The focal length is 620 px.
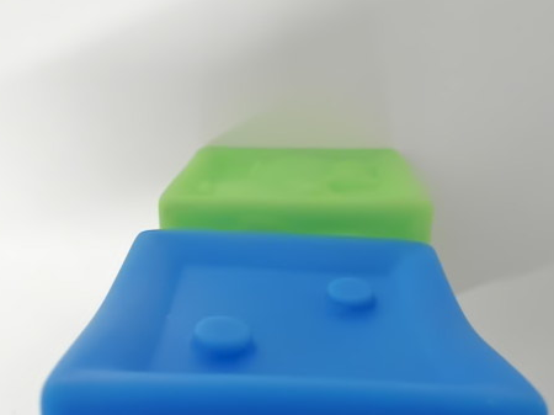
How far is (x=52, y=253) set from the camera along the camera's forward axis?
0.591 ft

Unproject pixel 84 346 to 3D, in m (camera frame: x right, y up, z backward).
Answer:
(-0.023, -0.017, -0.075)

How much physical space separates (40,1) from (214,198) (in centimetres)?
8.0

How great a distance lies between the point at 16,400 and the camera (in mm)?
194

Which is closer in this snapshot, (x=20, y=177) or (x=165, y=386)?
(x=165, y=386)

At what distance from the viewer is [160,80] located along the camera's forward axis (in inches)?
6.53

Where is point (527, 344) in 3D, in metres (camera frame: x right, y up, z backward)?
(0.074, -0.040, -0.182)

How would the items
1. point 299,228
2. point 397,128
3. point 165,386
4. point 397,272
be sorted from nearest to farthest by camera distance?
1. point 165,386
2. point 397,272
3. point 299,228
4. point 397,128

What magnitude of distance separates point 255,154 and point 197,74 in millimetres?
26

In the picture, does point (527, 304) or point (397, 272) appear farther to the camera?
point (527, 304)

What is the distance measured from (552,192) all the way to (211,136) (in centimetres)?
9.5

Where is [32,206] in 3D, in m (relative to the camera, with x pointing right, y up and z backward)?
(-0.068, 0.000, -0.176)

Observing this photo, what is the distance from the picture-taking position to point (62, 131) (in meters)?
0.170

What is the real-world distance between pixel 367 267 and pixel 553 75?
9.4 cm

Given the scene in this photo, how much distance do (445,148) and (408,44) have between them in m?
0.029

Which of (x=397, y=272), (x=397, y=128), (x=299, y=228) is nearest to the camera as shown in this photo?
(x=397, y=272)

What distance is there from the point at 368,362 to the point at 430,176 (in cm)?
10.4

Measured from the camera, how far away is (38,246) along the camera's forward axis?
18.0cm

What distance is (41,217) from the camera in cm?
17.7

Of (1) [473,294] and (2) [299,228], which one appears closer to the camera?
(2) [299,228]

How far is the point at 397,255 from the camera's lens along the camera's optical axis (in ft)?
0.342

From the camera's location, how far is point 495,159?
16.8 cm

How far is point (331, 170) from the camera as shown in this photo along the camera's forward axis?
0.485ft
